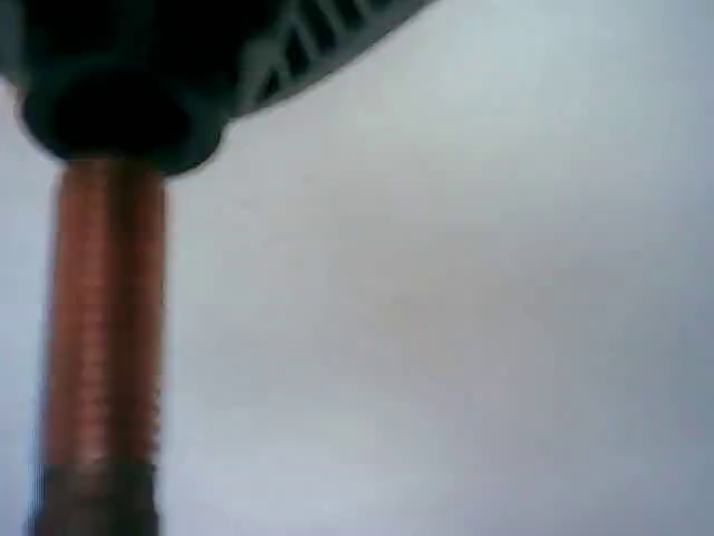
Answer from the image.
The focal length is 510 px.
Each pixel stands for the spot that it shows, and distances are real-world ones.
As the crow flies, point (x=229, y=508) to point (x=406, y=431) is 75 millimeters.
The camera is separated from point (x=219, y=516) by 188 millimeters.
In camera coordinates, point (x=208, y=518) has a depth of 187 millimeters.
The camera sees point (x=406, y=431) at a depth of 212 millimeters.
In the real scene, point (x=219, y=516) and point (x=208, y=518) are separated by 4 millimeters, point to point.
